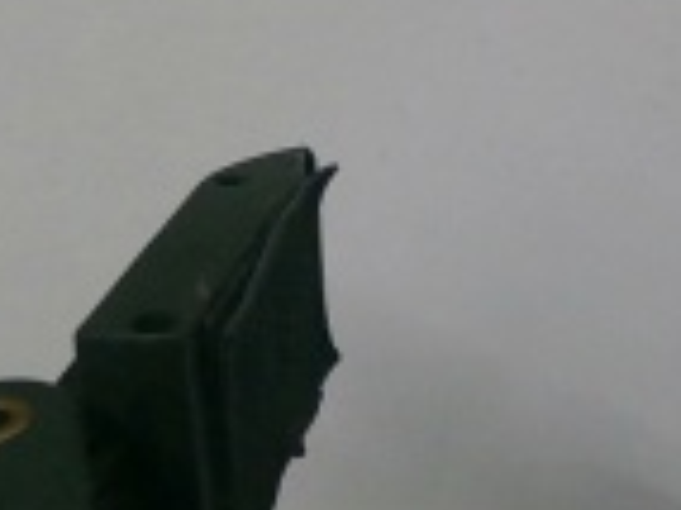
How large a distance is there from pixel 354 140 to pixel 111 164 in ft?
0.141

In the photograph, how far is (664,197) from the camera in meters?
0.154

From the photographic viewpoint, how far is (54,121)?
0.200m

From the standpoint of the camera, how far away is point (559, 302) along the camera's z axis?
146 millimetres

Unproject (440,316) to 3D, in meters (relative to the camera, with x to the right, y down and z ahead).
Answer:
(0.015, 0.009, 0.149)

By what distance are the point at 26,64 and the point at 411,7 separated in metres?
0.077

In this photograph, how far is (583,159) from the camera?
16.3 centimetres

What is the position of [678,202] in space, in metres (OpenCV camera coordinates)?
(0.052, -0.008, 0.153)

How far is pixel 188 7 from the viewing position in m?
0.216

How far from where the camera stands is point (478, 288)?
15.1 centimetres

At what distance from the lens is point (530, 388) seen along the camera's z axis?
0.138 meters

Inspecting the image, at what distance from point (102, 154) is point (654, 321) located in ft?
0.335

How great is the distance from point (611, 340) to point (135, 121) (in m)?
0.099

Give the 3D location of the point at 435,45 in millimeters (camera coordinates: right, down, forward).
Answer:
(18, -39, 192)

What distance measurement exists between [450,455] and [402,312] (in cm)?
2.5

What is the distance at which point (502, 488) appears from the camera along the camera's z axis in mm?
129

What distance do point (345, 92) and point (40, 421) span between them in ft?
0.411

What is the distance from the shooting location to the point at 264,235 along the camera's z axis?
0.277 ft
